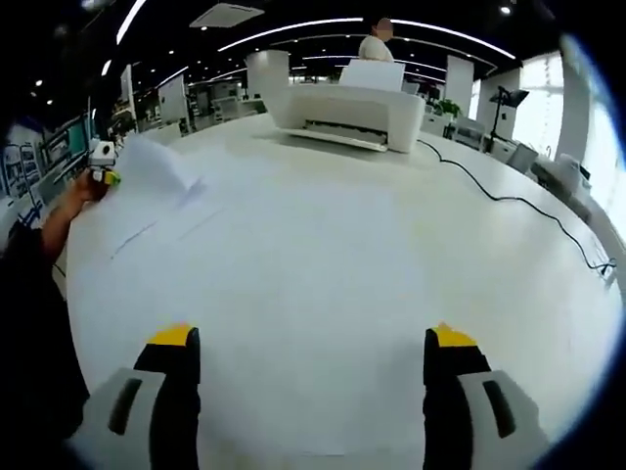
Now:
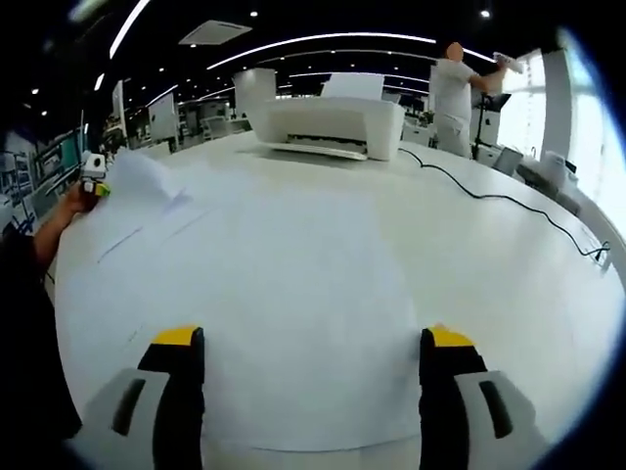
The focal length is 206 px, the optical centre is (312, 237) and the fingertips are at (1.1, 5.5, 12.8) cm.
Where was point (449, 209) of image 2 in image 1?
[466, 208]
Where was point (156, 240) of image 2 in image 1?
[171, 232]
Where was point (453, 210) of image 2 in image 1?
[470, 209]
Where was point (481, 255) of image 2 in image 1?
[495, 261]
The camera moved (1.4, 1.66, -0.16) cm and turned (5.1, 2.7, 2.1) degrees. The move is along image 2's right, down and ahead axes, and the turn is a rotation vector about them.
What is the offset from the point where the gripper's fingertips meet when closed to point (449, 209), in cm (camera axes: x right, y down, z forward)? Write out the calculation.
In image 1: (466, 208)
Lens distortion: too large to triangulate
Depth ≈ 26.0 cm
Right of the camera ≈ 20.7 cm
Down from the camera ≈ -4.3 cm
From the fingertips = (right, down, depth) − fingertips = (20.7, -4.3, 26.0) − (1.1, 5.5, 12.8) = (19.6, -9.8, 13.2) cm
Would the fingertips close on that exact spot? no
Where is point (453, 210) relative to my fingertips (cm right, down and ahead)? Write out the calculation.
In image 1: (470, 209)
Lens distortion: too large to triangulate
Depth ≈ 25.8 cm
Right of the camera ≈ 21.4 cm
Down from the camera ≈ -4.2 cm
From the fingertips = (right, down, depth) − fingertips = (21.4, -4.2, 25.8) − (1.1, 5.5, 12.8) = (20.3, -9.7, 13.0) cm
Would the fingertips close on that exact spot? no
